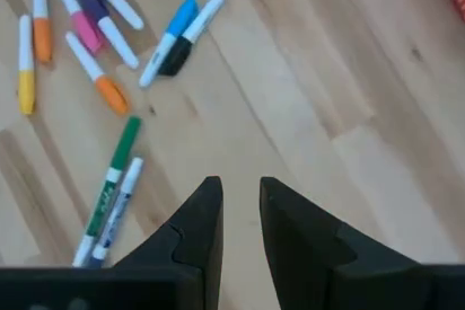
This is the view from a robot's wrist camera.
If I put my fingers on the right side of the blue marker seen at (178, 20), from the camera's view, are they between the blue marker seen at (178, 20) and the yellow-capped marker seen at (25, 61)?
No
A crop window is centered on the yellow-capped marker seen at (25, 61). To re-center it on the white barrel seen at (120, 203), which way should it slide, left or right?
Right
